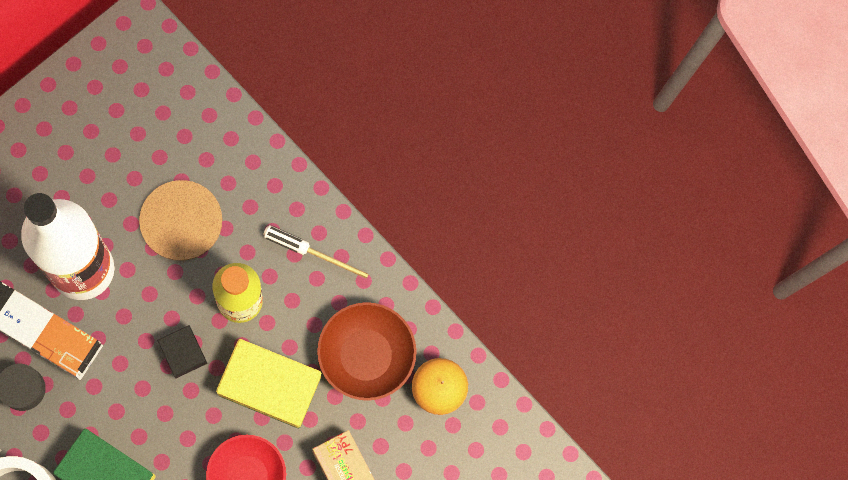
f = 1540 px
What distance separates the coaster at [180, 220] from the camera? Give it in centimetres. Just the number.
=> 184
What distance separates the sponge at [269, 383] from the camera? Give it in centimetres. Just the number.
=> 178
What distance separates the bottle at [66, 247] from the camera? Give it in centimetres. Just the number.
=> 161
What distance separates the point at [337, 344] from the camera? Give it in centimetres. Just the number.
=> 182
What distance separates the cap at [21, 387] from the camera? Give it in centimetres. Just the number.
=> 176
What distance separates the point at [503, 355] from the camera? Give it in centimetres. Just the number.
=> 254
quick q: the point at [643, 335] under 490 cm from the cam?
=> yes
